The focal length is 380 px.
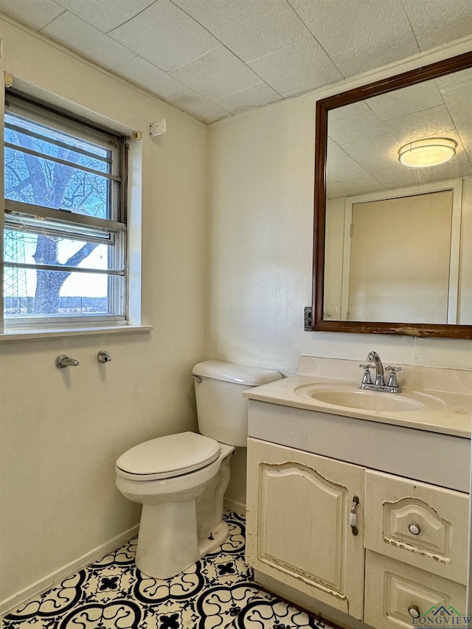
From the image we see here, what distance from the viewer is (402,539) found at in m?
1.14

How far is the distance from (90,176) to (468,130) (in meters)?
1.55

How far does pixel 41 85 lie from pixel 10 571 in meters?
1.80

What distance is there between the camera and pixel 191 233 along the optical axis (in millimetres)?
2088

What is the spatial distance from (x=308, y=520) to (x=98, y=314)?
1.22 metres

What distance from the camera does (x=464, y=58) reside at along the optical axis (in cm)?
139

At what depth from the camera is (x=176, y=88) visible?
176 centimetres

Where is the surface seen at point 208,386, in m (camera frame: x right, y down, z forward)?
(-0.14, 0.36, 1.92)

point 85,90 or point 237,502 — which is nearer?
point 85,90

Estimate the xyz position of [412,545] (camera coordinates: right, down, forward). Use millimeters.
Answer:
(523, 684, 1121)

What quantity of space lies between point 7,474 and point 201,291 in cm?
125

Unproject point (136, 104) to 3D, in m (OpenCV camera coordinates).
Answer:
(-0.47, -0.98, 1.77)

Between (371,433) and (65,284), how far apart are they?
133cm

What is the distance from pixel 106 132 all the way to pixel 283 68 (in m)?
0.84

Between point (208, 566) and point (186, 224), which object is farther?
point (186, 224)

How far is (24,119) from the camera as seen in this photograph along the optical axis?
4.83 ft

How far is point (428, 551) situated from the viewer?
43.2 inches

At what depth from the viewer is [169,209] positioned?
1954 millimetres

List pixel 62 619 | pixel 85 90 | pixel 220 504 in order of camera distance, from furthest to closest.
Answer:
pixel 220 504, pixel 85 90, pixel 62 619

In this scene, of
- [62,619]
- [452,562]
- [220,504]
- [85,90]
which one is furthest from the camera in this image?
[220,504]

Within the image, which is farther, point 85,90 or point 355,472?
point 85,90

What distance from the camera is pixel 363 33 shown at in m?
1.37

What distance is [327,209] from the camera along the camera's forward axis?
1728 mm
